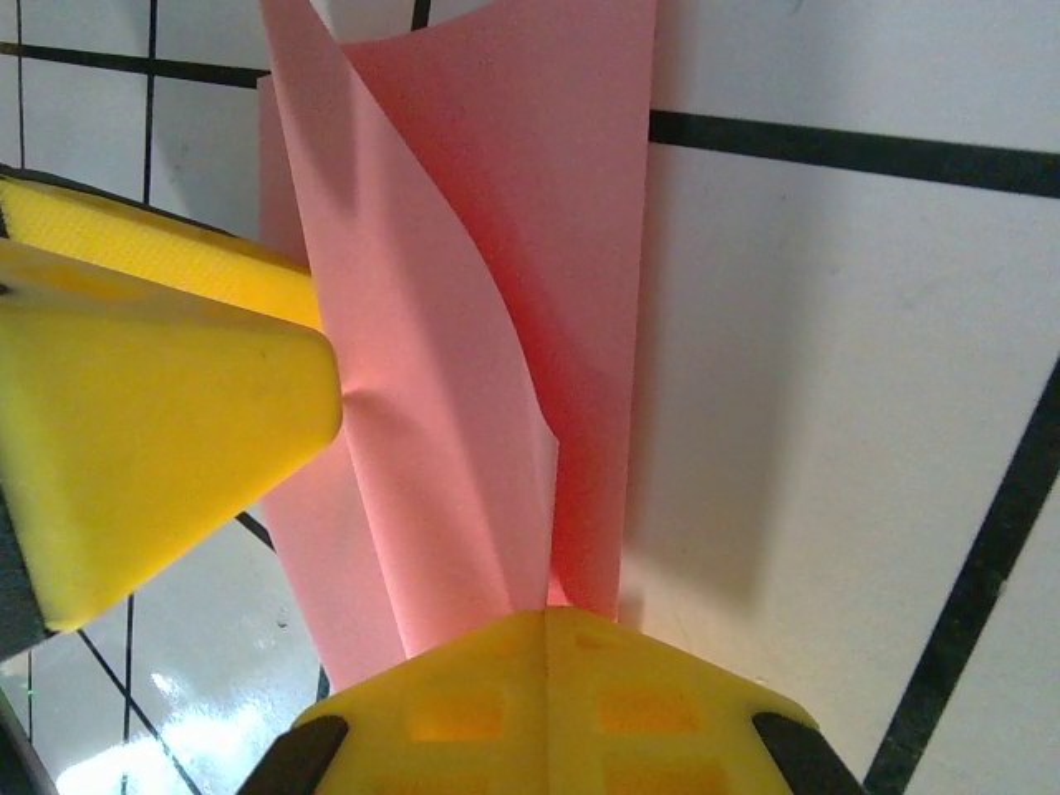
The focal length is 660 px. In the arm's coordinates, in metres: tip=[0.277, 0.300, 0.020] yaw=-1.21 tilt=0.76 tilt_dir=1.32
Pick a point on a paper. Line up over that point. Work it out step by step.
Paper: pixel (449, 249)
Where the gripper would land: (581, 624)
Error right in the image ≈ -0.018 m
Error up in the image ≈ 0.058 m
Image right, in the arm's axes = (cos(yaw), sin(yaw)) = (cos(-1.21), sin(-1.21)) = (0.353, -0.936)
Image up, in the arm's axes = (-sin(yaw), cos(yaw)) = (0.936, 0.353)
Move = error right × image right + error up × image up = -0.018 × (0.353, -0.936) + 0.058 × (0.936, 0.353) = (0.048, 0.037) m
Target = tip + move = (0.277, 0.300) + (0.048, 0.037) = (0.325, 0.337) m
Length of the move = √(0.048² + 0.037²) = 0.061 m
Lined up already (within 0.02 m)? 0.061 ≥ 0.02, so no
